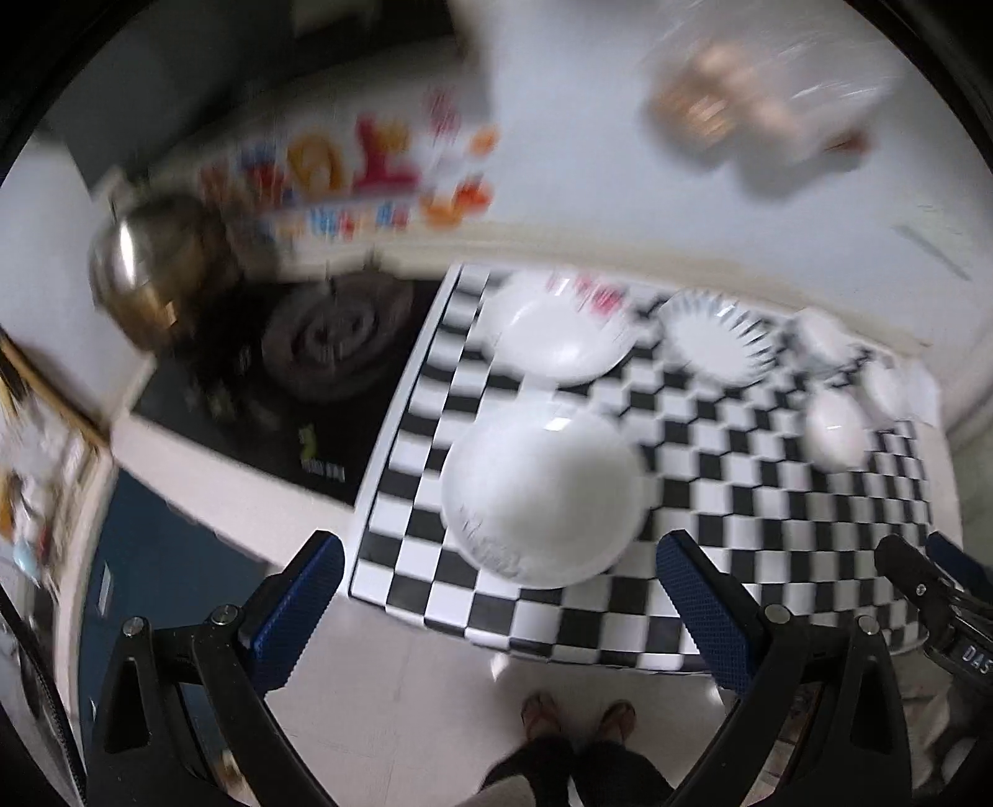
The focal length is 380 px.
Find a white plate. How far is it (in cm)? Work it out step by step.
Location: (543, 486)
Opposite edges: (441, 494), (644, 494)
Size in the image = 644 - 441 = 203 px
Actual size ≈ 20.2 cm
Depth = focal length · actual size / size in the image = 380 · 20.2 / 203 = 37.8 cm
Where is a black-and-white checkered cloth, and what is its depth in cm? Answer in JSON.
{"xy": [798, 533], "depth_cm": 31.5}
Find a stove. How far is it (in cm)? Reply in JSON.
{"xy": [287, 377], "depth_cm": 45.2}
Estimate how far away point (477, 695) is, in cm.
87.0
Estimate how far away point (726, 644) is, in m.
0.064
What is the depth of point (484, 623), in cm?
31.8
